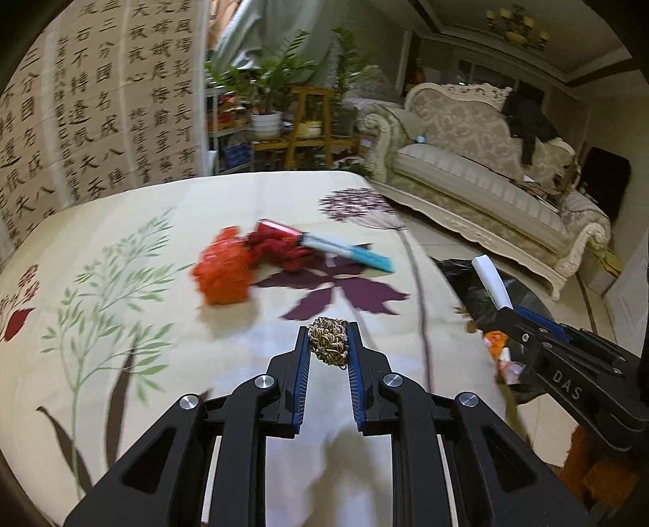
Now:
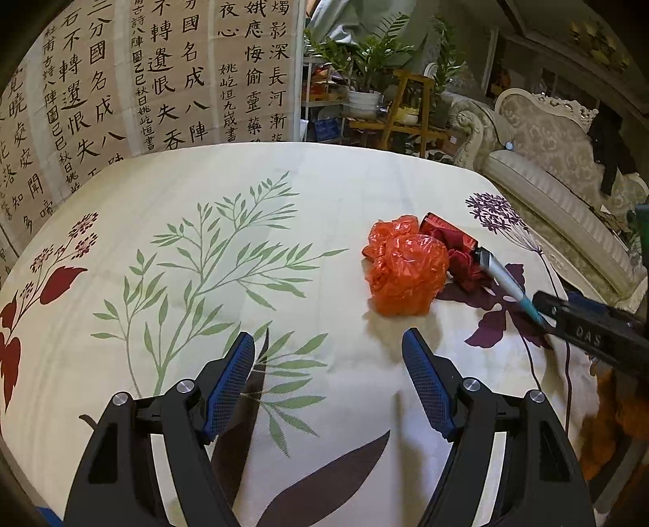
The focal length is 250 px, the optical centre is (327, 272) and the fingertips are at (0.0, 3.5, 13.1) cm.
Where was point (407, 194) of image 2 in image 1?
[263, 207]
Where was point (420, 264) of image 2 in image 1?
[218, 260]
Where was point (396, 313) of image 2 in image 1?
[215, 302]
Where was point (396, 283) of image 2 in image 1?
[203, 279]
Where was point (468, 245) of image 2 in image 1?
[291, 238]
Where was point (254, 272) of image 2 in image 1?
[134, 290]
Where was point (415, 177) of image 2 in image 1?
[277, 190]
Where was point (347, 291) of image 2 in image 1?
[190, 292]
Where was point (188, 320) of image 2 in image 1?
[95, 328]
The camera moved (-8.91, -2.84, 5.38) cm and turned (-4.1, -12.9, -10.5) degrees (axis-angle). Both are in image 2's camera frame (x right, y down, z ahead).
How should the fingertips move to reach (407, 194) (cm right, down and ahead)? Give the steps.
Same point in image 1: (263, 207)
Lens distortion: too large to triangulate
Estimated depth ≈ 26.6 cm
Right of the camera ≈ 9.1 cm
Down from the camera ≈ -8.9 cm
Offset = (right, down, depth) - fingertips = (9.1, -8.9, 26.6) - (0.0, 3.5, 13.1) = (9.1, -12.4, 13.5) cm
Would closing now pinch that exact spot? no
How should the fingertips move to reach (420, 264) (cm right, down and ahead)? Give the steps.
Same point in image 1: (218, 260)
Lens distortion: too large to triangulate
Estimated depth ≈ 13.5 cm
Right of the camera ≈ 5.3 cm
Down from the camera ≈ -0.5 cm
Offset = (right, down, depth) - fingertips = (5.3, -0.5, 13.5) - (0.0, 3.5, 13.1) = (5.3, -4.0, 0.4) cm
Would closing now pinch that exact spot? no
